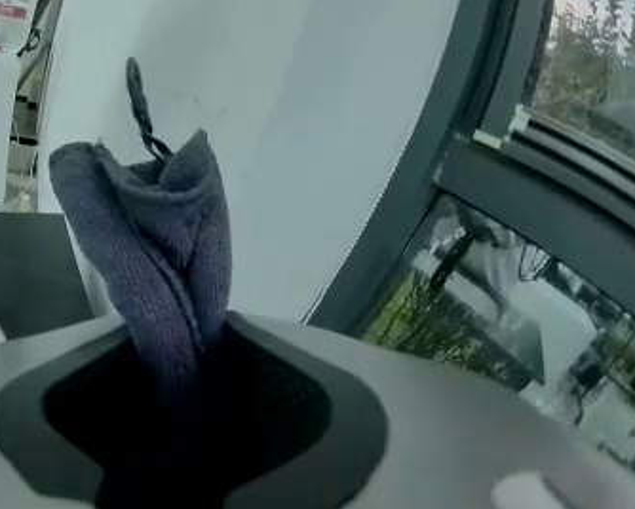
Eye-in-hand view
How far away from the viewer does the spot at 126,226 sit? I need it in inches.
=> 2.9 in
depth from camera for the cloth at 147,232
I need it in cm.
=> 7.9 cm
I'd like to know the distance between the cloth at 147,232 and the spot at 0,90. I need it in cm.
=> 158.9 cm
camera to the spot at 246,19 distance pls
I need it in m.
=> 0.156 m
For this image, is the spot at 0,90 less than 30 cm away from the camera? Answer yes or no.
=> No
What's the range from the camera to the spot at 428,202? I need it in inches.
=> 17.2 in
